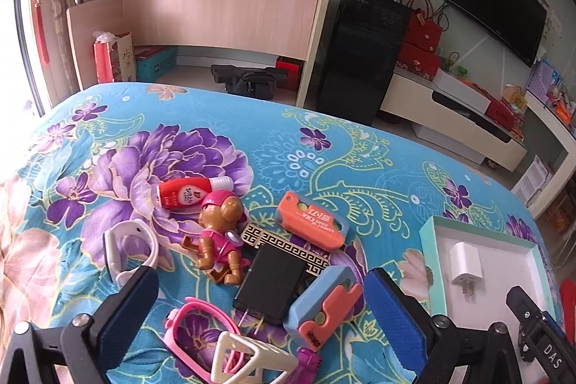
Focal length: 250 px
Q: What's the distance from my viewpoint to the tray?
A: It's about 20.8 cm away.
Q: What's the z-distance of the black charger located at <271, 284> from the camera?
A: Close to 16.9 cm.
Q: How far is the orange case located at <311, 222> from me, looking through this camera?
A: I'd estimate 21.8 cm.
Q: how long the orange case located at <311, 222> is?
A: Roughly 7.0 cm.
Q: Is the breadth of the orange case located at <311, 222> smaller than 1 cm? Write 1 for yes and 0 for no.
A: 0
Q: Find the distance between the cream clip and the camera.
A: Depth: 10.8 cm.
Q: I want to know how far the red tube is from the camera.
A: 22.6 cm or so.
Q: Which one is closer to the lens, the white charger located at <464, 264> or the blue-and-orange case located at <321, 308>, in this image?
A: The blue-and-orange case, it seems.
